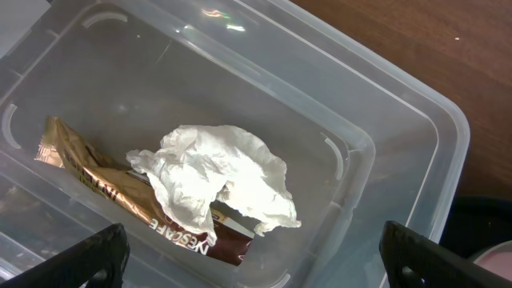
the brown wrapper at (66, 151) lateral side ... Left
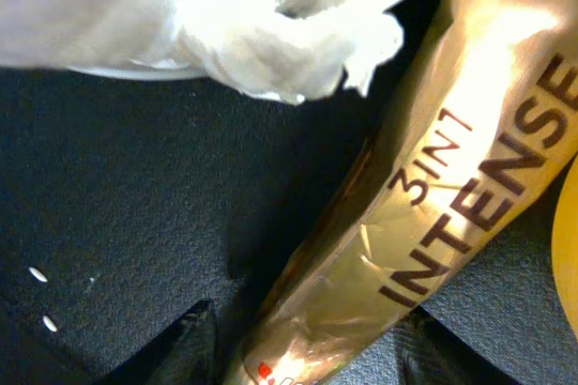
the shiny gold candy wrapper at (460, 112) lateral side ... Right
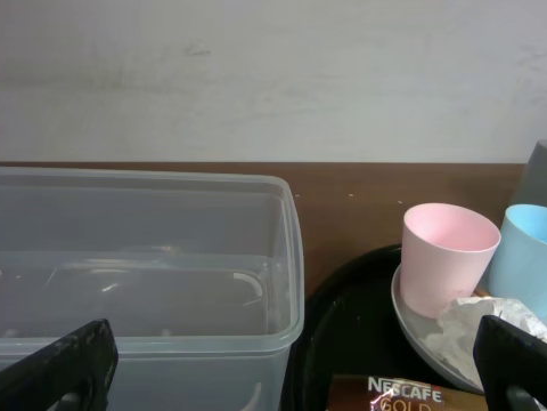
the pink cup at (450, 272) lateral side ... Right
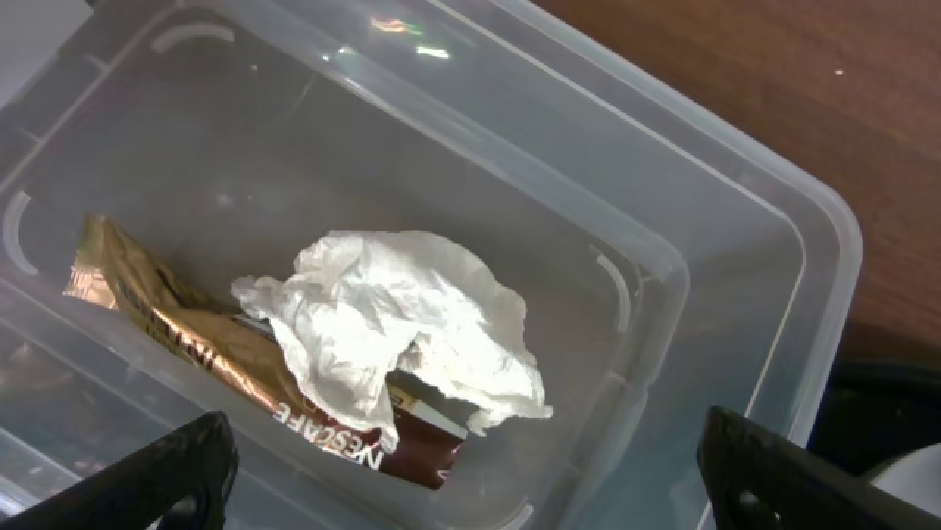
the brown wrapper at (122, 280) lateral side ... Left
